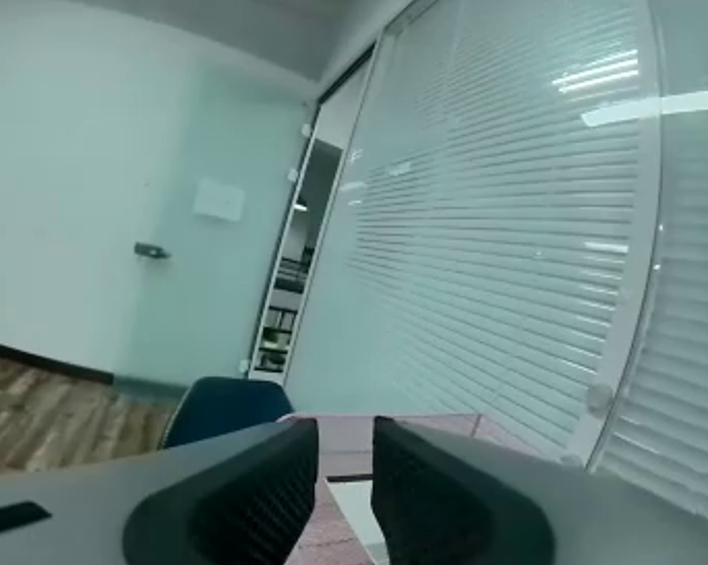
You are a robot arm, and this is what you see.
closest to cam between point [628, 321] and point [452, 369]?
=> point [628, 321]
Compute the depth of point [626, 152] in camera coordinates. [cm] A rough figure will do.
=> 35 centimeters
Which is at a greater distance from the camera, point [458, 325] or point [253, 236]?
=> point [253, 236]
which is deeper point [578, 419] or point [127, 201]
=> point [127, 201]
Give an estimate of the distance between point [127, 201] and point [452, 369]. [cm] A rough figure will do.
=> 209 centimeters
